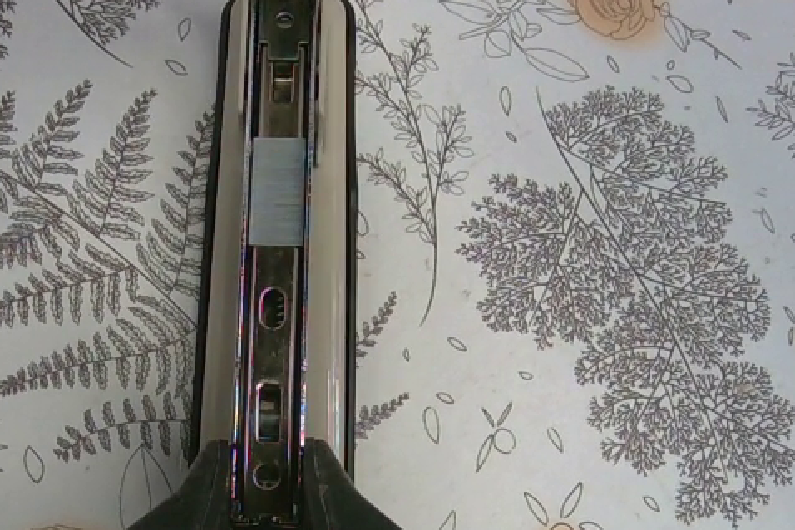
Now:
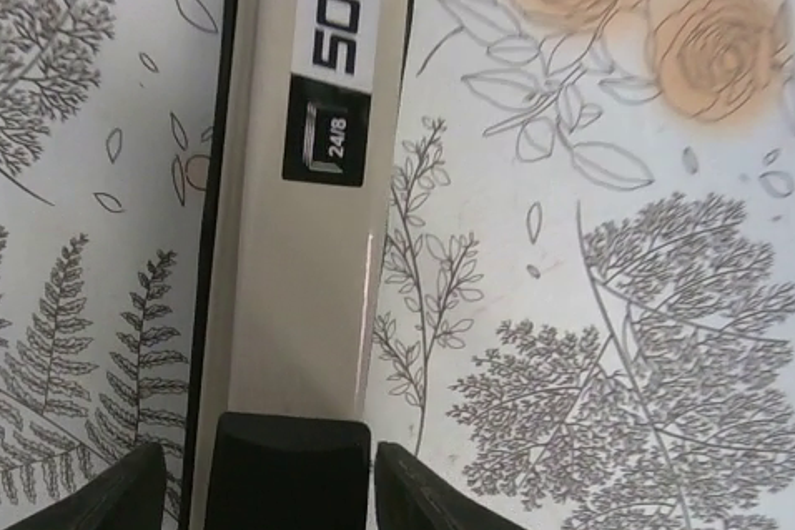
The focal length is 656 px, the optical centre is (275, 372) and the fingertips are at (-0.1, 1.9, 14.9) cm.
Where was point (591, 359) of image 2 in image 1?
[570, 210]
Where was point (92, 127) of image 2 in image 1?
[168, 15]
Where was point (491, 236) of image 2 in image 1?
[474, 108]
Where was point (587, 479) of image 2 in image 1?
[589, 319]
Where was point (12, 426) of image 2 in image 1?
[69, 246]
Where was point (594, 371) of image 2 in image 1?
[575, 220]
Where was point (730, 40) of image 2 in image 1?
out of view
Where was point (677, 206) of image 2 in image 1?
[611, 95]
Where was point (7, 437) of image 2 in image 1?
[63, 257]
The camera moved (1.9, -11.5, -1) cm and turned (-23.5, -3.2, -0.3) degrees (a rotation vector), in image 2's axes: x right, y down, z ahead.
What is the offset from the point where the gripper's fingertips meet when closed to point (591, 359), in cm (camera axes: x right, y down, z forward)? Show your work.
In image 1: (570, 210)
Lens distortion: small
Corrected for the turn = (570, 210) rotated by (23.5, 3.2, 0.3) degrees = (691, -139)
Shift in y = -139 - 359 = -498 px
Pixels from centre = -139 - 372 = -511 px
Depth = (focal length * move down - pixels from centre * move ahead) / shift = (656 * (-11.5) - (-511) * (-1)) / (-498) = (-7544 - 511) / (-498) = -8055 / (-498) = 16.2 cm
Right of the camera = (x - centre x) * depth / focal length = (591 - 275) * 16.2 / 656 = 7.8 cm
Down from the camera = (y - centre y) * depth / focal length = (359 - 372) * 16.2 / 656 = -0.3 cm
From the fingertips = (right, down, depth) - fingertips = (7.8, -0.3, 16.2) - (-0.1, 1.9, 14.9) = (7.9, -2.2, 1.3) cm
Between the fingers? no
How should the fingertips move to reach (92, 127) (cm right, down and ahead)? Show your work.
In image 1: (168, 15)
Lens distortion: small
Corrected for the turn = (168, 15) rotated by (23.5, 3.2, 0.3) degrees = (172, -463)
Shift in y = -463 - 127 = -590 px
Pixels from centre = -463 - 372 = -835 px
Depth = (focal length * move down - pixels from centre * move ahead) / shift = (656 * (-11.5) - (-835) * (-1)) / (-590) = (-7544 - 835) / (-590) = -8379 / (-590) = 14.2 cm
Right of the camera = (x - centre x) * depth / focal length = (92 - 275) * 14.2 / 656 = -4.0 cm
Down from the camera = (y - centre y) * depth / focal length = (127 - 372) * 14.2 / 656 = -5.3 cm
From the fingertips = (right, down, depth) - fingertips = (-4.0, -5.3, 14.2) - (-0.1, 1.9, 14.9) = (-3.9, -7.2, -0.7) cm
Between the fingers? no
